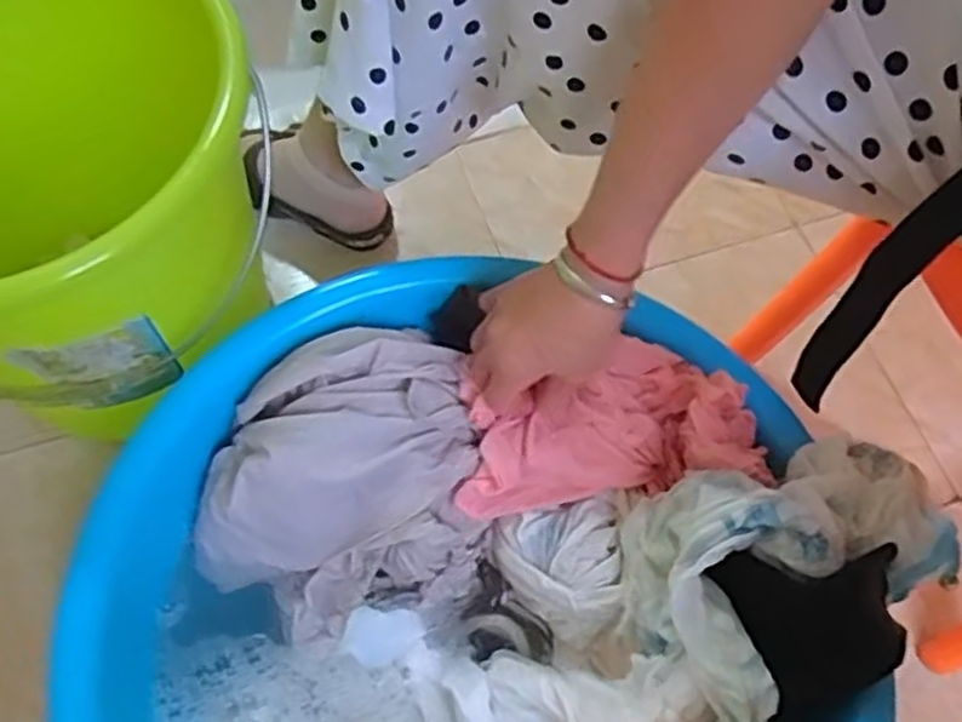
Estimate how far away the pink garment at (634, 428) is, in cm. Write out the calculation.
Endpoints: (455, 494), (764, 456)
True size ≈ 20.9 cm
Apparent size = √((764 − 455)² + (494 − 456)²) = 311 px
Focal length ≈ 830 px
Depth = focal length × true size / apparent size = 830 × 20.9 / 311 = 55.8 cm
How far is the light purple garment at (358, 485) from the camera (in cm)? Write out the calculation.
Endpoints: (338, 330), (338, 635)
True size ≈ 21.0 cm
Apparent size = 635 − 330 = 305 px
Depth = focal length × true size / apparent size = 830 × 21.0 / 305 = 57.1 cm
